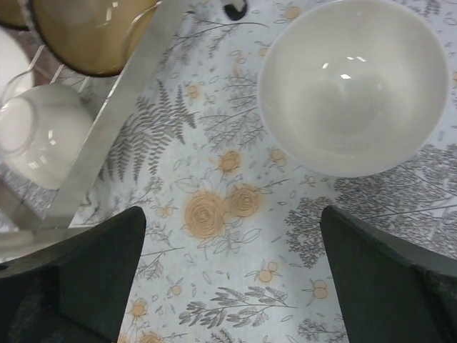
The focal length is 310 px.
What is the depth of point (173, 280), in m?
0.30
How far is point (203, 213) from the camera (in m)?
0.29
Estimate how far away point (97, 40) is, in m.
0.27
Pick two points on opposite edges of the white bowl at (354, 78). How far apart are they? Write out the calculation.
Actual span: about 11.7 cm
Edges: (258, 88), (449, 88)
Apparent span = 449 - 258 = 191 px
